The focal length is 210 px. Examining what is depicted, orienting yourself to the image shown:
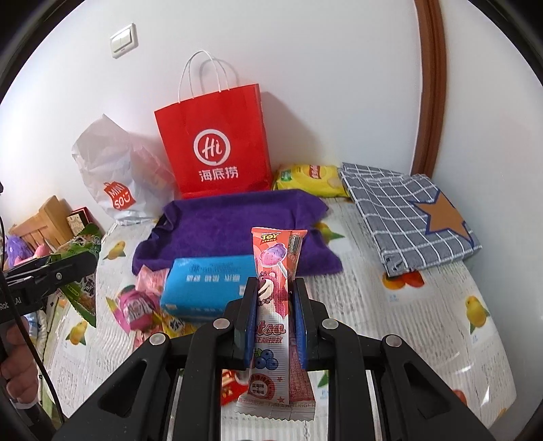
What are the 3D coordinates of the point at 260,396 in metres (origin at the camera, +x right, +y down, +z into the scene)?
(-0.006, 0.069, 0.067)

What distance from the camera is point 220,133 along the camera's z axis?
388 mm

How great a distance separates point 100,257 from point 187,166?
0.341m

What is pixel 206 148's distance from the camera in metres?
0.410

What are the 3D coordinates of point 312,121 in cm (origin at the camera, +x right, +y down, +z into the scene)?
(9.2, -27.7, 47.5)

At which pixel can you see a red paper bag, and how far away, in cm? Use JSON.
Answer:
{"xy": [214, 146], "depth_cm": 40.6}

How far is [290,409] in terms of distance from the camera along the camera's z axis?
0.063 meters

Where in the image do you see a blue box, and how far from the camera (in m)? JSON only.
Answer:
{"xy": [204, 288], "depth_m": 0.257}

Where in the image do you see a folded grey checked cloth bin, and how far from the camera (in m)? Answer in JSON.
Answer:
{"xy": [411, 217], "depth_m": 0.380}

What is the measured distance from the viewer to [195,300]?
0.246 meters

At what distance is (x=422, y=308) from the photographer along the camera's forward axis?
0.813ft

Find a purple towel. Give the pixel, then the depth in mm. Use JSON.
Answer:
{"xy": [234, 224], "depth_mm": 444}

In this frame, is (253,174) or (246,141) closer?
(246,141)

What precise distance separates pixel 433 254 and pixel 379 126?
37.4cm

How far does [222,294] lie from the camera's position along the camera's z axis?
0.249 meters

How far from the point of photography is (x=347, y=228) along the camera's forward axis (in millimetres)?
401

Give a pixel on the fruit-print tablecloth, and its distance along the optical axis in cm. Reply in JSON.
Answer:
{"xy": [424, 322], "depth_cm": 22.9}

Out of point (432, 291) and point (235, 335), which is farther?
point (432, 291)

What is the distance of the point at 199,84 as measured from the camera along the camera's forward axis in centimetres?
39.3

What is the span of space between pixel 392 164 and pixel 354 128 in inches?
6.77

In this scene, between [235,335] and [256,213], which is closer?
[235,335]

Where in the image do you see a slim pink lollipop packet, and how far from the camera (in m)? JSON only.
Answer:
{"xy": [277, 271], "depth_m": 0.110}

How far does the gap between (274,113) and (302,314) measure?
0.499 meters
